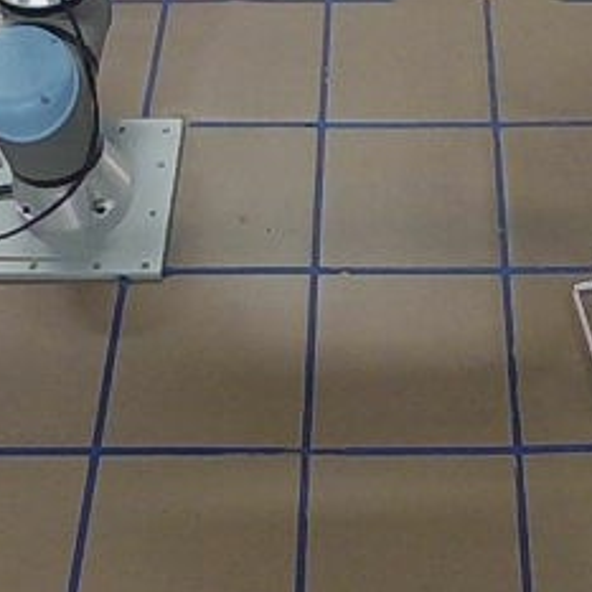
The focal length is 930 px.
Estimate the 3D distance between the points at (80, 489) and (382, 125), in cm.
62.1
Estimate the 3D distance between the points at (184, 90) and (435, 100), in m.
0.359
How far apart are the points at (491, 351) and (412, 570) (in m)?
0.277
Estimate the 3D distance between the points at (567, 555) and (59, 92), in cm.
75.1
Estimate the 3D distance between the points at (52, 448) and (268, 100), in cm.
56.5
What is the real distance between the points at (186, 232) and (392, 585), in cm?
53.0
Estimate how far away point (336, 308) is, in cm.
115.3
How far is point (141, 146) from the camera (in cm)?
126.7
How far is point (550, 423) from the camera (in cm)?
107.8
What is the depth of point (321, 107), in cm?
131.3
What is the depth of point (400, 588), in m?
0.988
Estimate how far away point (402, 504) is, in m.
1.033
